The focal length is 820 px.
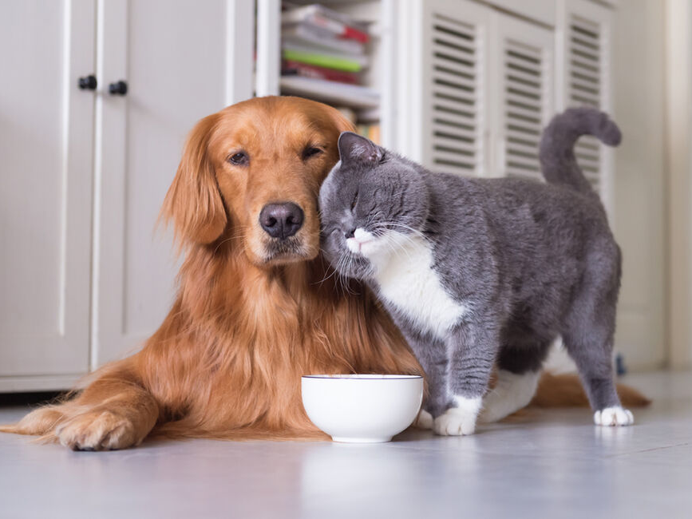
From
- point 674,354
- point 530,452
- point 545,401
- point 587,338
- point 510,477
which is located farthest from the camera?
point 674,354

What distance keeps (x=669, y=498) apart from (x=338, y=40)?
2.44m

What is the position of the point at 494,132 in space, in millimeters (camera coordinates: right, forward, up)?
(652, 3598, 556)

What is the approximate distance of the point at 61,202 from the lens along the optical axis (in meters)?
2.41

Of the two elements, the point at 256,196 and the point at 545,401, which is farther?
the point at 545,401

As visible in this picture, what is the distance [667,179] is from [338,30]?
2677mm

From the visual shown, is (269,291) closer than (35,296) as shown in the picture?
Yes

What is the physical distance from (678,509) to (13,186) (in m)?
1.96

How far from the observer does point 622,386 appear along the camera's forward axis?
221 centimetres

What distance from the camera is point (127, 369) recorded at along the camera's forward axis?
1.66 metres

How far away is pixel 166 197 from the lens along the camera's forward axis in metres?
1.72

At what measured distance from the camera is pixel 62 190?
2409mm

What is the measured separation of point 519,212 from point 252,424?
26.1 inches

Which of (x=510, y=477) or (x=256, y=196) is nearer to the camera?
(x=510, y=477)

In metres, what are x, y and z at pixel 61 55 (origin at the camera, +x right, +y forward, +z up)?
(-0.84, 2.43, 0.60)

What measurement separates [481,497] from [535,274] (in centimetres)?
66

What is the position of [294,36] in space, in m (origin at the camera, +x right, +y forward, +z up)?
(-0.19, 3.02, 0.82)

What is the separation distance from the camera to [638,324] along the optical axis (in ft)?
15.2

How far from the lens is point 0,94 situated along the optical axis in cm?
230

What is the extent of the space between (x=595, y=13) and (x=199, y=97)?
7.80 ft

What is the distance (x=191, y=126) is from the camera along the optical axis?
2690 mm

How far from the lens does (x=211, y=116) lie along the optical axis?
1.70 meters

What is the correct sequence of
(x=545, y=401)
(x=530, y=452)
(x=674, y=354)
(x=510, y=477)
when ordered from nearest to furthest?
1. (x=510, y=477)
2. (x=530, y=452)
3. (x=545, y=401)
4. (x=674, y=354)
